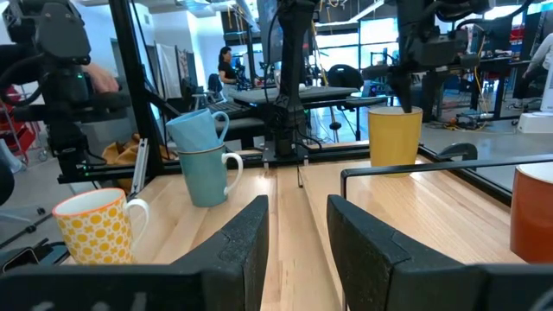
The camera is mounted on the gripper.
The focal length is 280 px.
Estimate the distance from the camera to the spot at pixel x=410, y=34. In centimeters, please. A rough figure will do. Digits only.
45
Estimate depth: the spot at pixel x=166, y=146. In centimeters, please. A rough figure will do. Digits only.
80
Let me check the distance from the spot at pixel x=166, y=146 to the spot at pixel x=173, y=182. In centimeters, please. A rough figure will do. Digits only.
13
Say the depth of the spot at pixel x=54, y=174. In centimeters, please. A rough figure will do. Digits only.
351
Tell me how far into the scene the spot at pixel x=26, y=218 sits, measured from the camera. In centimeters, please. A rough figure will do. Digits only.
235
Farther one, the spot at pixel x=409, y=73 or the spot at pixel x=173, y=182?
spot at pixel x=173, y=182
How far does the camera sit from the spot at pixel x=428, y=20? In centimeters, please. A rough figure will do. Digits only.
44
